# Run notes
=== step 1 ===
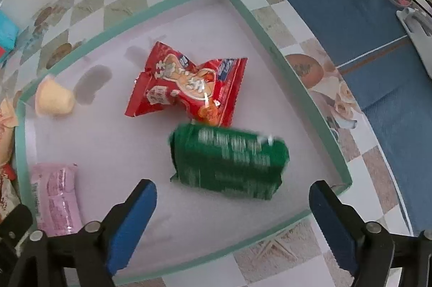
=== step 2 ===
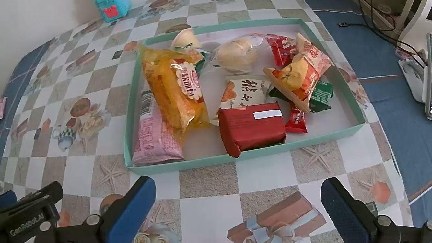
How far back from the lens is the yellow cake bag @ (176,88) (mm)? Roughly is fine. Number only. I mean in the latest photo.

190

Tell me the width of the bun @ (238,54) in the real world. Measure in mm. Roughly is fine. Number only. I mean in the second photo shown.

52

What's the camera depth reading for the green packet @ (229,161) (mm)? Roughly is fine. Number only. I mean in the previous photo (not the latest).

135

